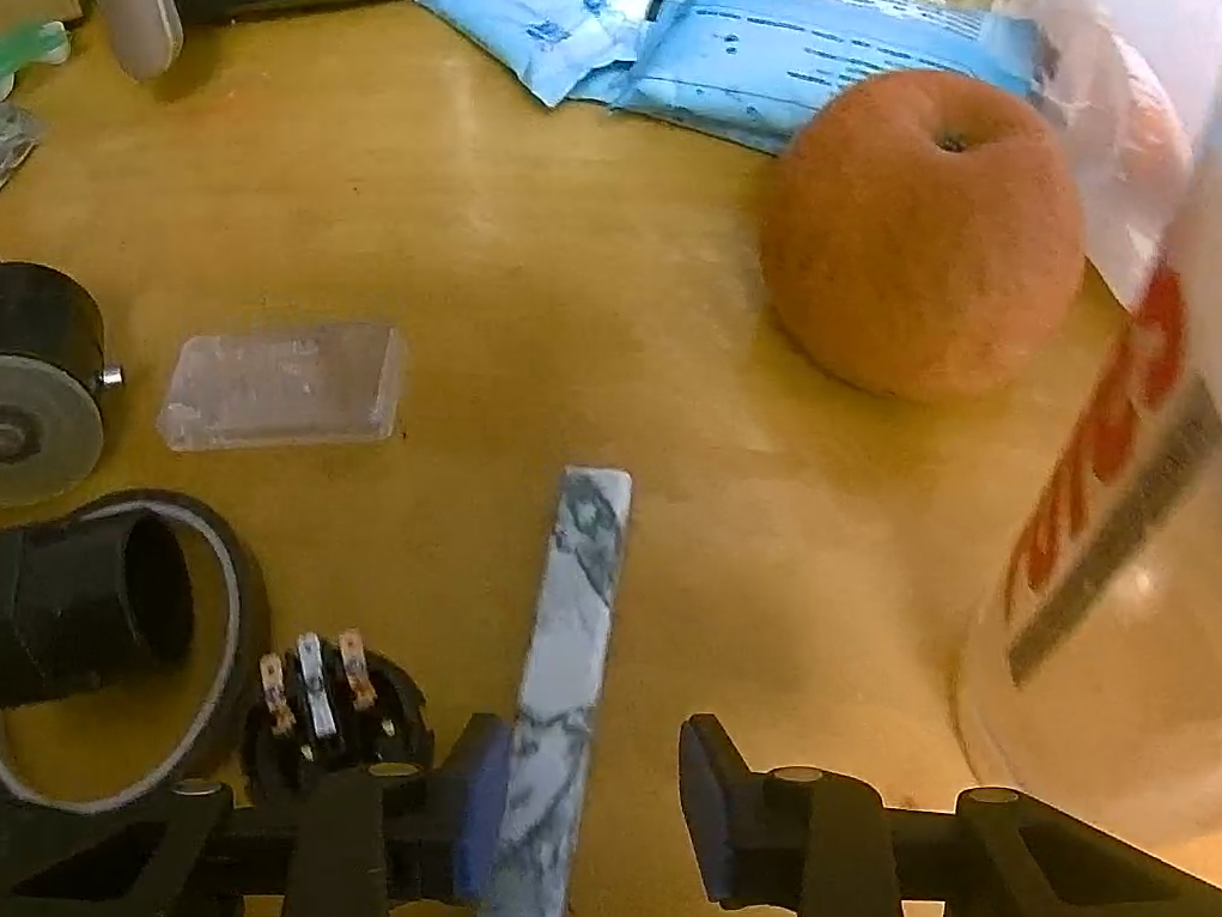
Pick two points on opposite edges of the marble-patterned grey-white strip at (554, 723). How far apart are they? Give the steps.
Actual span ≈ 1.5 cm
Opposite edges: (516, 717), (591, 730)
Span in pixels = sqrt((591 - 516)^2 + (730 - 717)^2) = 76 px
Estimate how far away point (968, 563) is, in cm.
19.1
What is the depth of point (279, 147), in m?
0.29
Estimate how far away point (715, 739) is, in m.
0.12
